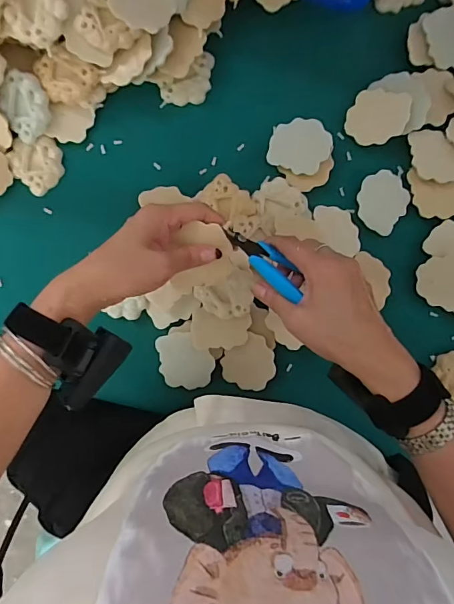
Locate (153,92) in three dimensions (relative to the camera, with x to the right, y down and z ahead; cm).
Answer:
(-8.0, -22.8, 46.0)

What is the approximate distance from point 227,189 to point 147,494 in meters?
0.317

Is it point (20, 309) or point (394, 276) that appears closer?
point (20, 309)

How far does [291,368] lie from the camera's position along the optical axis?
1.551 ft

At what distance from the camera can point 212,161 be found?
0.466 meters

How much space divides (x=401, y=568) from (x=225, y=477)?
0.304 feet

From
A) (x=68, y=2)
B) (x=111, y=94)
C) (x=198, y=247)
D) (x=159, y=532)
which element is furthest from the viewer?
(x=111, y=94)

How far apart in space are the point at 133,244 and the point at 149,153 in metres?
0.193

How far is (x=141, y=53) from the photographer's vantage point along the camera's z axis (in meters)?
0.417

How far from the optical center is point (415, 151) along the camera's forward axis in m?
0.460

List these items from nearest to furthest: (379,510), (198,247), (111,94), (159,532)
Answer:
(159,532), (379,510), (198,247), (111,94)

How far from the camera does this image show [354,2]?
43.6 centimetres

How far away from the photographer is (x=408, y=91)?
0.438m

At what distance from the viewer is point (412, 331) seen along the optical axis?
1.561 ft

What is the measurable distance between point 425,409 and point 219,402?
17.4 centimetres

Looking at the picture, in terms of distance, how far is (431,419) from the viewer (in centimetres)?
29.8

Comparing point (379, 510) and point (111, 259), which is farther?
point (111, 259)

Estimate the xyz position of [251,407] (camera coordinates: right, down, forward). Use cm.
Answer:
(2.2, 9.8, 39.1)

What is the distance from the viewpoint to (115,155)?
18.26 inches

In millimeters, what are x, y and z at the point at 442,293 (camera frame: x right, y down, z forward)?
(237, -9, 464)

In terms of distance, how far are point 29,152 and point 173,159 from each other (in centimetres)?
15.3

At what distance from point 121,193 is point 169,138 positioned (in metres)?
0.080

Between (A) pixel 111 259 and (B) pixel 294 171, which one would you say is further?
(B) pixel 294 171
